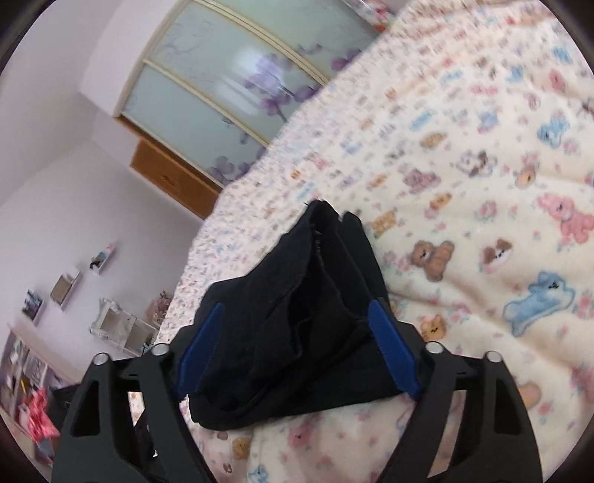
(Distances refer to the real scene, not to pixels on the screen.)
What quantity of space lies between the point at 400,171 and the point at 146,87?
8.770 ft

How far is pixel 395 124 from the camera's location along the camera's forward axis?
0.311 m

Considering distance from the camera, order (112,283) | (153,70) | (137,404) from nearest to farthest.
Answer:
(137,404) → (153,70) → (112,283)

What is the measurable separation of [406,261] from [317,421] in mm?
148

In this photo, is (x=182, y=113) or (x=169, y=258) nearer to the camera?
(x=182, y=113)

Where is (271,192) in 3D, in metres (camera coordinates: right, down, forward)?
(-0.070, -0.138, 0.631)

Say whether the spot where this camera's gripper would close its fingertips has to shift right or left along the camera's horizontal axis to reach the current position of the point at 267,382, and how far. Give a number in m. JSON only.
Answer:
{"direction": "left", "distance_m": 0.025}

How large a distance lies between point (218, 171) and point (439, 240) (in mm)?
2503

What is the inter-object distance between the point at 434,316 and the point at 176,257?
309.5cm

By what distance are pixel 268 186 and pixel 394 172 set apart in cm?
55.3

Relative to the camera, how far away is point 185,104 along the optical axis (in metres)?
1.795

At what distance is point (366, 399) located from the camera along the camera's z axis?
0.121 m

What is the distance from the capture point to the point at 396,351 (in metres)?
0.077

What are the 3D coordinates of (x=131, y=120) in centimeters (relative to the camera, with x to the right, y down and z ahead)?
(-189.2, -139.3, 184.2)

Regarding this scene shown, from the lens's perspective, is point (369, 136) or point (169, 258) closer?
point (369, 136)

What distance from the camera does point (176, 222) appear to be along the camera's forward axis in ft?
9.952

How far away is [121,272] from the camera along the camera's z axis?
2.033 m

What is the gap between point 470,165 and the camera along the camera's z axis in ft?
0.523

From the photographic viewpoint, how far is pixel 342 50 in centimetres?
144.6

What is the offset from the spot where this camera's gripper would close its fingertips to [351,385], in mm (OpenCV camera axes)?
(36, 62, 3)

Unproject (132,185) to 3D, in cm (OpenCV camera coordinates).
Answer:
(-245.6, -84.4, 271.4)

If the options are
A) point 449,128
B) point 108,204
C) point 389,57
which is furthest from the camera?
point 108,204

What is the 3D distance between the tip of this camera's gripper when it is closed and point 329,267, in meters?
0.078

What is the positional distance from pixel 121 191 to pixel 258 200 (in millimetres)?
2992

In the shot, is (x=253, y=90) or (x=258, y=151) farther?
(x=258, y=151)

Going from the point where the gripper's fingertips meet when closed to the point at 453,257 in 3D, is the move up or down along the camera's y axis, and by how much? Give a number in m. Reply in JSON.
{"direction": "up", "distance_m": 0.025}

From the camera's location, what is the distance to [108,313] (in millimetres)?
1528
